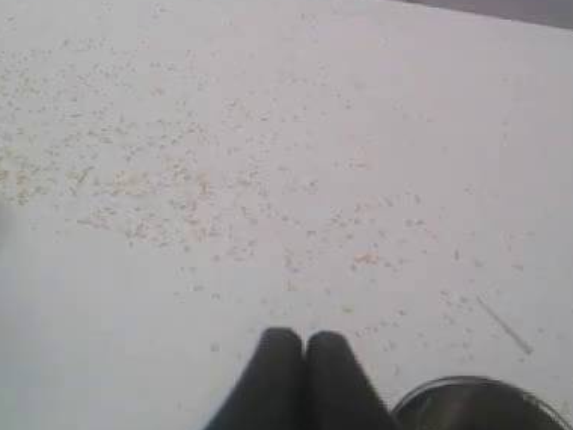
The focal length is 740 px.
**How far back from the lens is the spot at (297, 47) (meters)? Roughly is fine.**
The distance between the lens and the spot at (297, 47) is 0.52 meters.

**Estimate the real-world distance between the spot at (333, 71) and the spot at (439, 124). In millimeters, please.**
Measured point to point, the spot at (333, 71) and the spot at (439, 124) are 85 millimeters apart.

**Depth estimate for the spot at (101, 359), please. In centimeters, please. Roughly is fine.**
Looking through the camera, the spot at (101, 359) is about 35 centimeters away.

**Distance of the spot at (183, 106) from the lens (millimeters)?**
The spot at (183, 106) appears at a camera distance of 477 millimeters.

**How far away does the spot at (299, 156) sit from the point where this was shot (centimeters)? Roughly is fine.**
The spot at (299, 156) appears at a camera distance of 44 centimeters.

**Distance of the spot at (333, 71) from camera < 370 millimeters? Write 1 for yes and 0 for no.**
0

